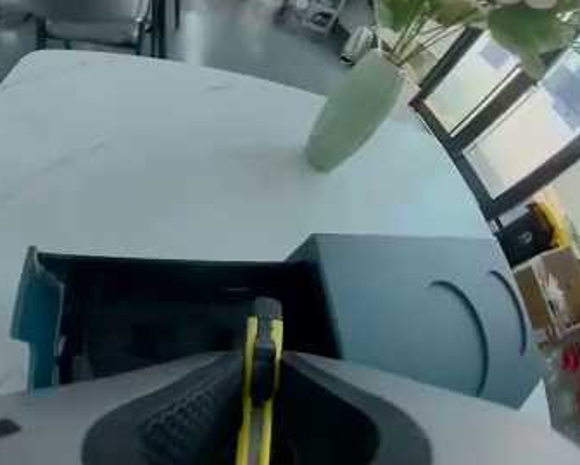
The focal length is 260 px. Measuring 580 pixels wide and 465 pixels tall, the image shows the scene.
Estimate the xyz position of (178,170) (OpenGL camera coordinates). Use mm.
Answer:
(-93, 52, -203)

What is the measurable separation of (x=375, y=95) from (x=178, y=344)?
237 millimetres

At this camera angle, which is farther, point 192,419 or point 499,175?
point 499,175

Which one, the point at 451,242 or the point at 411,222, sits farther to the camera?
the point at 411,222

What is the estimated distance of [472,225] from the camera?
38.9 centimetres

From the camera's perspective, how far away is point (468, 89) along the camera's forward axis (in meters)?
2.34

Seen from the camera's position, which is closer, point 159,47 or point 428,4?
point 428,4

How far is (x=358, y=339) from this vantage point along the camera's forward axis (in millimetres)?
120

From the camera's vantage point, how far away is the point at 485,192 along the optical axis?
232.1 cm

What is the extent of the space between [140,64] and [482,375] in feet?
1.43

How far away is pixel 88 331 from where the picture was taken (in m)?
0.12

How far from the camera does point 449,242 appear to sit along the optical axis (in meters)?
0.20

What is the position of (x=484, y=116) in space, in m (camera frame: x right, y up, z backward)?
(1.994, 1.148, -2.224)

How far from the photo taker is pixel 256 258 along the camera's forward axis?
0.20 m

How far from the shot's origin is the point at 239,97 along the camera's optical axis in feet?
0.94

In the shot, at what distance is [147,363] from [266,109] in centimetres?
28.7

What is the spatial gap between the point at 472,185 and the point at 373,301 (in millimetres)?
3011
